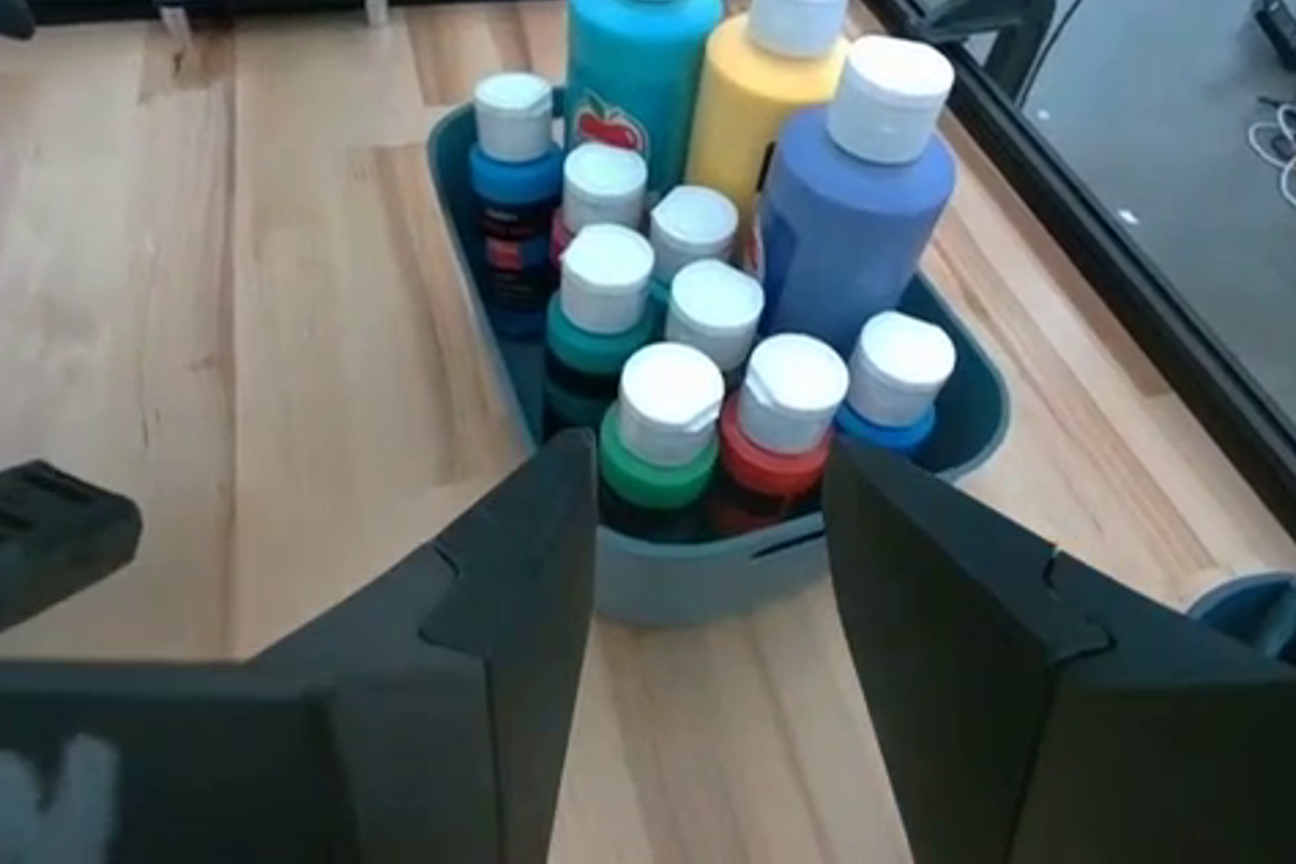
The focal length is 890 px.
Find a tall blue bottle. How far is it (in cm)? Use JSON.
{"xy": [643, 12], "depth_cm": 27.2}
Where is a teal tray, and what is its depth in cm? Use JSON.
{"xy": [682, 578], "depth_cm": 24.3}
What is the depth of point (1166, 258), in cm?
179.6
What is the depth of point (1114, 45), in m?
2.328
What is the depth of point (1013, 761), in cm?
6.2
